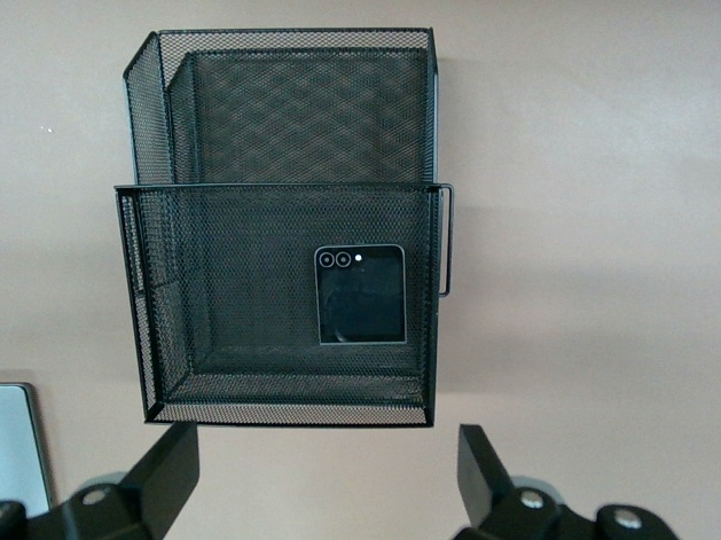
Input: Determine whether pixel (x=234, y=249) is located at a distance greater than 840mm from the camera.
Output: No
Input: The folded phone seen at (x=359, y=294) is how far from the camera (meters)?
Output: Around 0.358m
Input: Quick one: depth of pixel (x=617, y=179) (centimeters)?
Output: Around 46.7cm
